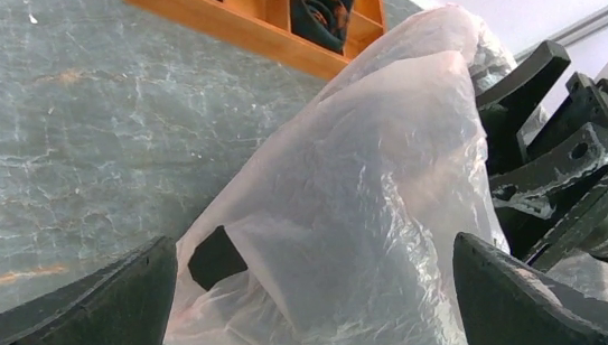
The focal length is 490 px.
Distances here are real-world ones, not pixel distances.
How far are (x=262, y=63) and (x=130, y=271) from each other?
19.37 inches

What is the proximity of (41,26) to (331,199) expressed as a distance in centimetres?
36.0

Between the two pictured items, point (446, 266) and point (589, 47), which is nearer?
point (446, 266)

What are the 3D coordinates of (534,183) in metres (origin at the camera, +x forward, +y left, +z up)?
(0.195, -0.095, -0.004)

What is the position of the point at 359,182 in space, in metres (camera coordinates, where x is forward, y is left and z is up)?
(0.195, -0.023, -0.004)

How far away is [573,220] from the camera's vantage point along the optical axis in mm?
195

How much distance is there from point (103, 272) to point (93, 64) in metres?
0.386

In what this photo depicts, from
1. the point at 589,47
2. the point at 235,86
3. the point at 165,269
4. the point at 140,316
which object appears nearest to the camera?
the point at 140,316

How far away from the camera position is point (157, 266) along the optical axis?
130 millimetres

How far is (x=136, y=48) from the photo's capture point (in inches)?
18.96

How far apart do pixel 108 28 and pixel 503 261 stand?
455 millimetres

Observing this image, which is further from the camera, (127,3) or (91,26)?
(127,3)

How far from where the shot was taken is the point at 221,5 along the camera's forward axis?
50.5cm

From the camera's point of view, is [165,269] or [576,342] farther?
[165,269]

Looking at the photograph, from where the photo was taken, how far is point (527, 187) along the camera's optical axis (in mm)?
196

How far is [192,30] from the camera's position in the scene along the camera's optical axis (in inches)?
20.91

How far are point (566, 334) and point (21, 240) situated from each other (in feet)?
1.260

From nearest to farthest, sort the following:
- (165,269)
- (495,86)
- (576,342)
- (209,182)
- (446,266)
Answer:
(576,342)
(165,269)
(446,266)
(495,86)
(209,182)

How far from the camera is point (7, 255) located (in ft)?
1.166

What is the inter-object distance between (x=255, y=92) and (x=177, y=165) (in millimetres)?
142

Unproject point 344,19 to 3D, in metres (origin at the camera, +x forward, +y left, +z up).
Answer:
(0.611, -0.051, 0.191)

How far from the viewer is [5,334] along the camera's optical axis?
77mm

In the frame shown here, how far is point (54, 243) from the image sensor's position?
37.7 centimetres
